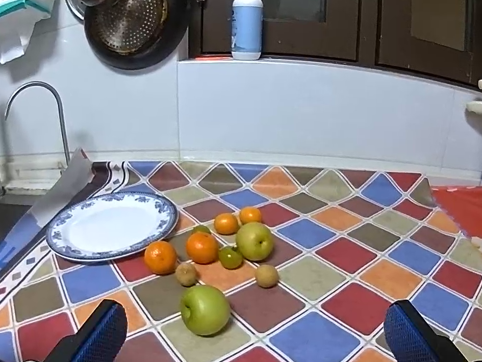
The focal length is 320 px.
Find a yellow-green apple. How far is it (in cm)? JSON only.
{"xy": [254, 241], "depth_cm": 38.6}
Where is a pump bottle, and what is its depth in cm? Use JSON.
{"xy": [247, 20], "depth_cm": 52.2}
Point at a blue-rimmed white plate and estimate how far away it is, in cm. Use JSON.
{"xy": [62, 242], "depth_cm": 40.2}
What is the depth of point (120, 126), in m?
0.617
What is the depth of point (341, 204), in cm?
57.0
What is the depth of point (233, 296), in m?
0.347
